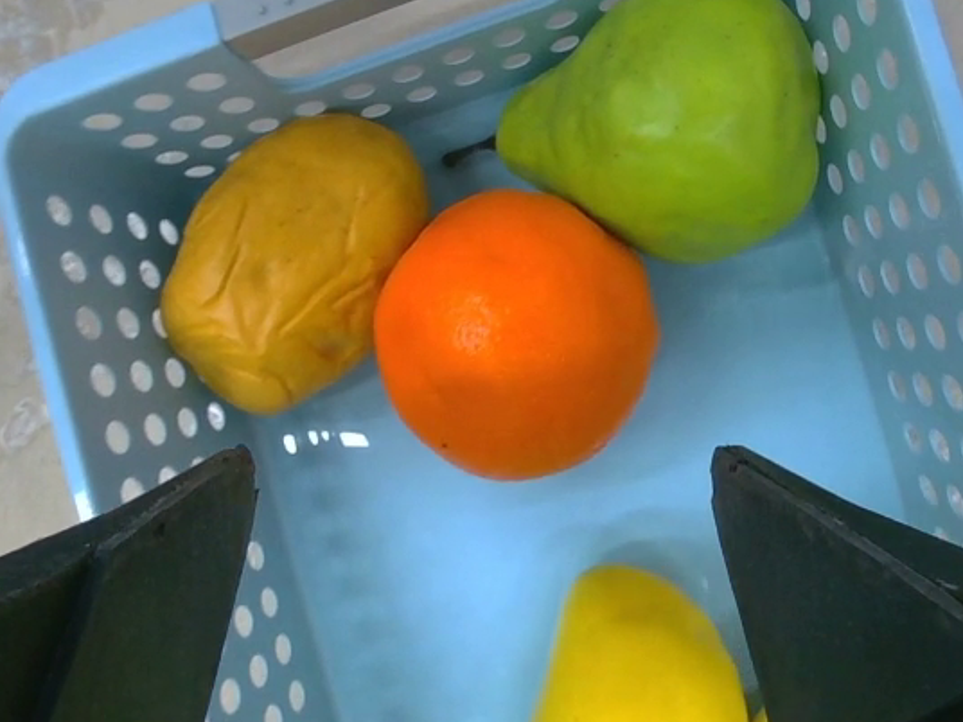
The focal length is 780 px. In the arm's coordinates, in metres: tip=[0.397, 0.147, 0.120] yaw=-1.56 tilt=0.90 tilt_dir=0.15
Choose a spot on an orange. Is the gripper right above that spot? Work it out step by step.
Orange: at (516, 334)
Going straight down, the gripper lands at: (514, 463)
Error right in the image: about 0.002 m
Error up in the image: about 0.030 m
Image right, in the arm's axes = (cos(yaw), sin(yaw)) = (cos(-1.56), sin(-1.56)) = (0.011, -1.000)
Image up, in the arm's axes = (-sin(yaw), cos(yaw)) = (1.000, 0.011)
Move = error right * image right + error up * image up = 0.002 * (0.011, -1.000) + 0.030 * (1.000, 0.011) = (0.030, -0.002) m
Target = tip + move = (0.397, 0.147) + (0.030, -0.002) = (0.427, 0.145) m
Length of the move = sqrt(0.030^2 + (-0.002)^2) = 0.030 m
Lined up (within 0.02 m)? 0.030 >= 0.02, so no
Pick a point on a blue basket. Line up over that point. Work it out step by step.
Blue basket: at (958, 315)
Going straight down, the gripper lands at: (514, 463)
Error right in the image: about 0.099 m
Error up in the image: about 0.034 m
Image right, in the arm's axes = (cos(yaw), sin(yaw)) = (cos(-1.56), sin(-1.56)) = (0.011, -1.000)
Image up, in the arm's axes = (-sin(yaw), cos(yaw)) = (1.000, 0.011)
Move = error right * image right + error up * image up = 0.099 * (0.011, -1.000) + 0.034 * (1.000, 0.011) = (0.035, -0.099) m
Target = tip + move = (0.397, 0.147) + (0.035, -0.099) = (0.432, 0.048) m
Length of the move = sqrt(0.035^2 + (-0.099)^2) = 0.105 m
Already lined up (within 0.02 m)? 0.105 >= 0.02, so no
